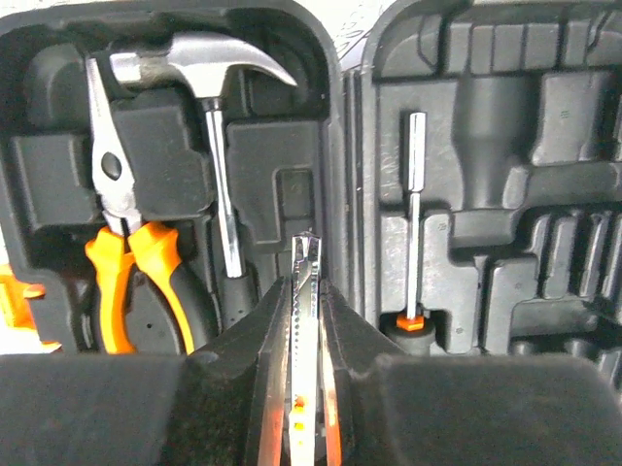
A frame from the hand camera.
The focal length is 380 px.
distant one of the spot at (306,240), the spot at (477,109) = spot at (477,109)
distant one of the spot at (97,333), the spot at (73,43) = spot at (97,333)
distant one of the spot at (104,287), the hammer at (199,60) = spot at (104,287)
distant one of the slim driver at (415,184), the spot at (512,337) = spot at (512,337)
